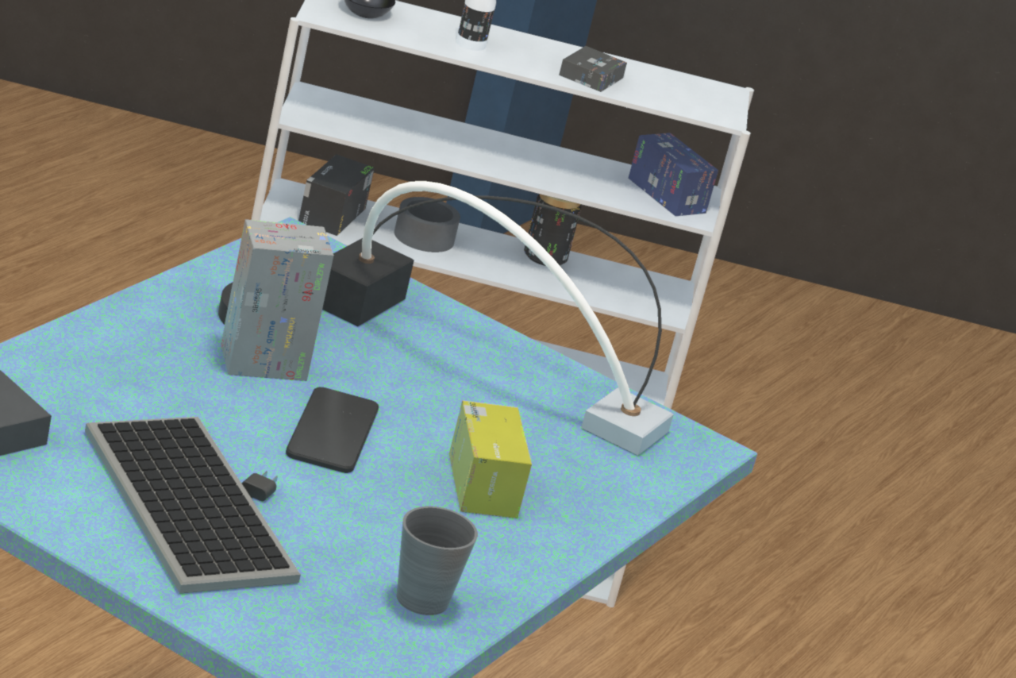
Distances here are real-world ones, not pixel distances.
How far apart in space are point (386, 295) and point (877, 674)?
1.557m

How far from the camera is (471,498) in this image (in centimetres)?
291.4

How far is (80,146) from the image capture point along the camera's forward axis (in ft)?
18.239

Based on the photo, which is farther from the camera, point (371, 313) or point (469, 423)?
point (371, 313)

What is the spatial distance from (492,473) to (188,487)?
33.0 centimetres

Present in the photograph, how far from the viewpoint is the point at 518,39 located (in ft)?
13.803

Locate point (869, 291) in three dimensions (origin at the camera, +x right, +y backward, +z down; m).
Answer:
(0.775, -5.756, -0.101)

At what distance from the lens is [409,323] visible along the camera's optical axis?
10.739 feet

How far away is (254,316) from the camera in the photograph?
3.036 m

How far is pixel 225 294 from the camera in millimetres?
3185

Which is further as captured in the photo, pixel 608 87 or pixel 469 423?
pixel 608 87

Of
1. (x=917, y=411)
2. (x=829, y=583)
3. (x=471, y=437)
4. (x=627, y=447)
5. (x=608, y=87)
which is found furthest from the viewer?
(x=917, y=411)

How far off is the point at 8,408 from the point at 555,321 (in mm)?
2586

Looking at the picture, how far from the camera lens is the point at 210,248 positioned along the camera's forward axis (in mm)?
5291

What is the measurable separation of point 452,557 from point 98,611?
1.584m

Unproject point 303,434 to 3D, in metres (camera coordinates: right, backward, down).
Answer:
(-0.226, -2.974, 0.106)

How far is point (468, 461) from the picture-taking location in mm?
2911
